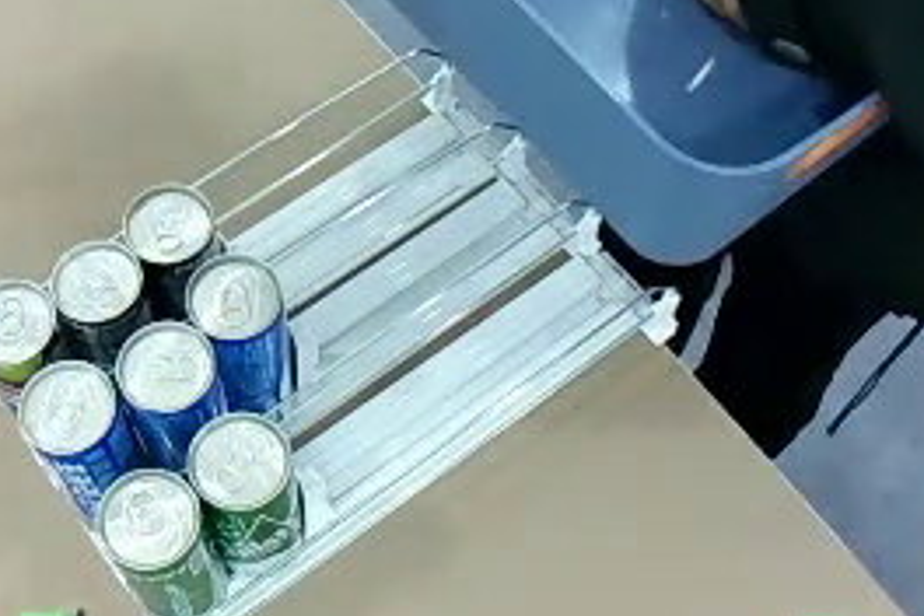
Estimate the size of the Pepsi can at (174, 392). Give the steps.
True span ~ 6.2 cm
Opposite edges: (149, 325), (191, 437)
Apparent span = sqrt((191 - 149)**2 + (437 - 325)**2) = 120 px
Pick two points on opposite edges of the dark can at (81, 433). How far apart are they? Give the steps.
True span ~ 4.7 cm
Opposite edges: (47, 460), (120, 405)
Apparent span = sqrt((120 - 47)**2 + (460 - 405)**2) = 91 px
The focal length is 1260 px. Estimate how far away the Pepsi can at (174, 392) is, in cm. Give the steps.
Distance = focal length * true span / apparent span = 1260 * 6.2 / 120 = 65.1 cm
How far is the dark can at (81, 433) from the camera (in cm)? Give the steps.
Distance = focal length * true span / apparent span = 1260 * 4.7 / 91 = 65.1 cm
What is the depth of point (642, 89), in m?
0.636
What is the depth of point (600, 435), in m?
0.778
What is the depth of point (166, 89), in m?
0.897
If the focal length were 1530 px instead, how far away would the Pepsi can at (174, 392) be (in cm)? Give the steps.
Distance = focal length * true span / apparent span = 1530 * 6.2 / 120 = 79.0 cm
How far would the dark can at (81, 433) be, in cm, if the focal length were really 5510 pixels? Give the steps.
Distance = focal length * true span / apparent span = 5510 * 4.7 / 91 = 284.6 cm
